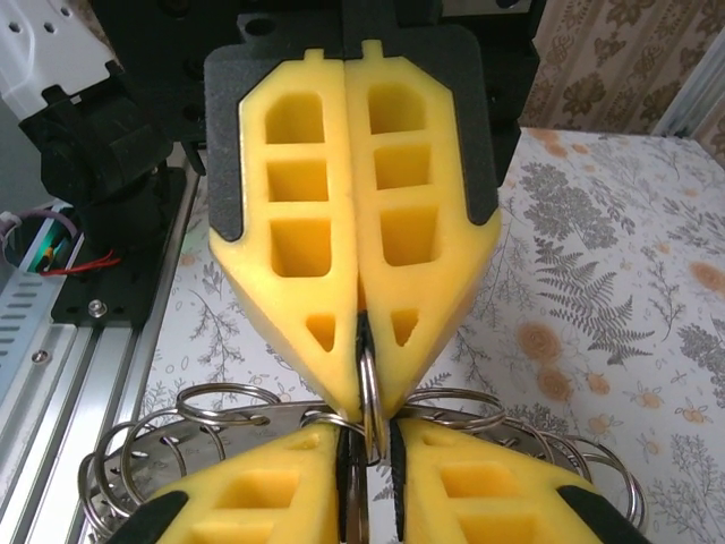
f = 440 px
Between the point at (458,32) and the point at (565,164), the nearer to the camera turns out to be the point at (458,32).
The depth of the point at (491,449) is 0.073 metres.
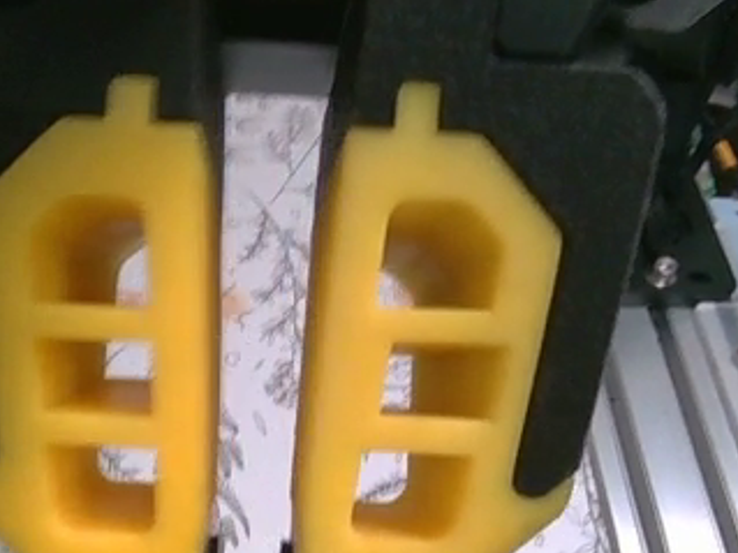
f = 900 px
Between the point at (651,413) and the point at (461,288), the nearer to the camera turns out to be the point at (461,288).
The depth of the point at (433,285) is 0.089 metres.
